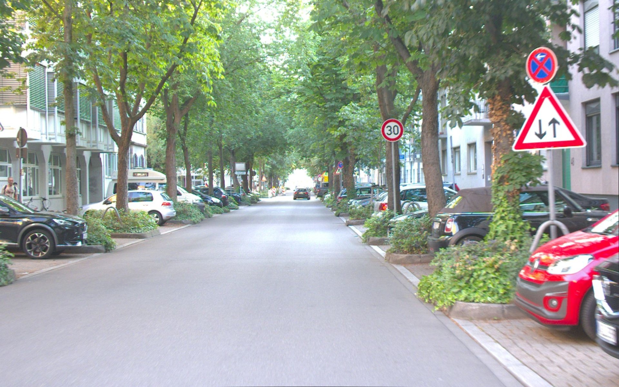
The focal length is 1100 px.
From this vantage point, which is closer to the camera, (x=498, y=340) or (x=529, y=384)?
(x=529, y=384)

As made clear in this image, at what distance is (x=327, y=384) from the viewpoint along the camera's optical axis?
8.28 m

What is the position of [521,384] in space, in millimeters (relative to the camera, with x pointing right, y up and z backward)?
(1642, -1485, -8469)

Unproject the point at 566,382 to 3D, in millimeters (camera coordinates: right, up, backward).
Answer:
(1990, -1470, -8469)

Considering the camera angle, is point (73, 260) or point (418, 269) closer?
point (418, 269)

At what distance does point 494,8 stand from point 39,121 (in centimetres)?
3080

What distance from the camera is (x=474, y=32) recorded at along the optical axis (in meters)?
13.2

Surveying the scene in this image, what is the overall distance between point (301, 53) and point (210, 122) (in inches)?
461

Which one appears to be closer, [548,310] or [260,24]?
[548,310]

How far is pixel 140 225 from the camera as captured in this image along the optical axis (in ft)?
113

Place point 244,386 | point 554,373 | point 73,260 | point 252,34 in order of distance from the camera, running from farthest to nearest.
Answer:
point 252,34 → point 73,260 → point 554,373 → point 244,386

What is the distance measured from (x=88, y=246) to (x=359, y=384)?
18.9 metres

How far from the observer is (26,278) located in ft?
62.9

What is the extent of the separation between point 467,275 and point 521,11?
123 inches

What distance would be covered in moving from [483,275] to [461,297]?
1.17 feet

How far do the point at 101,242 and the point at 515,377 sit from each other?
19.4m

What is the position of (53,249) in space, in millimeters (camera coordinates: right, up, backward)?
(-5702, -1326, -24751)

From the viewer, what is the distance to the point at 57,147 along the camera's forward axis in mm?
49969

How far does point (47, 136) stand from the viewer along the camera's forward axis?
4304 cm

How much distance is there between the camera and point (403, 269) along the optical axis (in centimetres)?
2000

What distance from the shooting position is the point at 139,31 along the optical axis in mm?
25876

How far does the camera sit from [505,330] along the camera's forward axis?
11.6m

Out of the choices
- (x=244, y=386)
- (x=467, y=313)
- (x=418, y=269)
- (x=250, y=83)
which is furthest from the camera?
(x=250, y=83)
